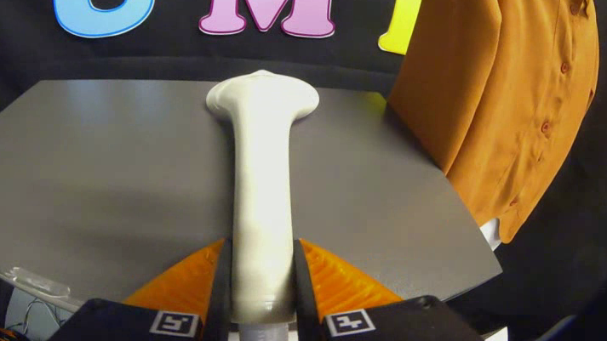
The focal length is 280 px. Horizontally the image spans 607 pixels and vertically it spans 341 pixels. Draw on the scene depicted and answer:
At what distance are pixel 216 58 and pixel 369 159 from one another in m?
0.56

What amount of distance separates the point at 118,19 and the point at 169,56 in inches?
6.95

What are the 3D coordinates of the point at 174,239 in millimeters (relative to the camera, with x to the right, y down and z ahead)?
(-82, 55, 165)

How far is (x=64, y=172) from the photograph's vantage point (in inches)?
6.84

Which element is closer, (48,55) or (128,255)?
(128,255)

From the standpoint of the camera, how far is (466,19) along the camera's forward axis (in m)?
0.18

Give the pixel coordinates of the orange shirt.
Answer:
(505,58)

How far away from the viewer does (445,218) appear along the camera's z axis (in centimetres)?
21.9

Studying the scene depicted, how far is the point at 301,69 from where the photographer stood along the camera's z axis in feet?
2.39

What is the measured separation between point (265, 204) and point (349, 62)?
0.72 m

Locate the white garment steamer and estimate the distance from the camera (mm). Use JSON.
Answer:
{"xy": [261, 177], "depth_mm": 173}

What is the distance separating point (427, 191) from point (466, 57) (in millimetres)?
146

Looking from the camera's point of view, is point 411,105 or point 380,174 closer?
point 380,174

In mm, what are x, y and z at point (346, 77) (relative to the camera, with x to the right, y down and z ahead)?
(137, -313, 789)

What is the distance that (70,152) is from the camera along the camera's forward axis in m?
0.19

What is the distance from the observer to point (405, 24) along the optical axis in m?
0.71

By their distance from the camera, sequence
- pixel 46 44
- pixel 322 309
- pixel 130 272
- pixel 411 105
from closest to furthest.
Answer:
pixel 322 309 → pixel 130 272 → pixel 411 105 → pixel 46 44

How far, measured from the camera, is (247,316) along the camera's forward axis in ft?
0.37

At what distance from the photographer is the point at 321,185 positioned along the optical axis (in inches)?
8.92

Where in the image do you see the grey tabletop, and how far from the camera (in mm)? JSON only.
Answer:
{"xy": [95, 177], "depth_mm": 182}
